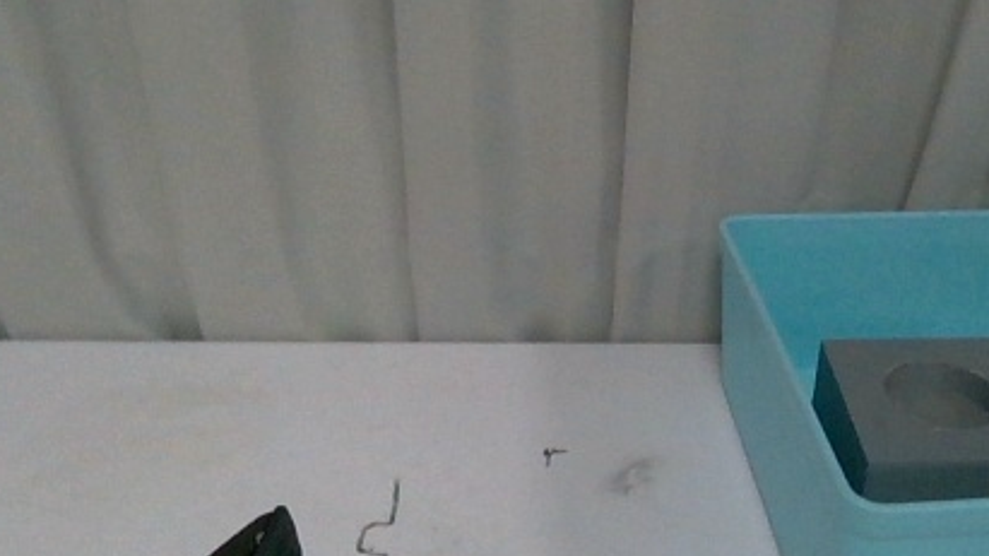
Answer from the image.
The remaining forward travel before the fingers are even with the gray square-recess cube at (x=925, y=415) is 27.2 cm.
The arm's lateral step to align the jaws with the gray square-recess cube at (x=925, y=415) is 14.4 cm to the right.
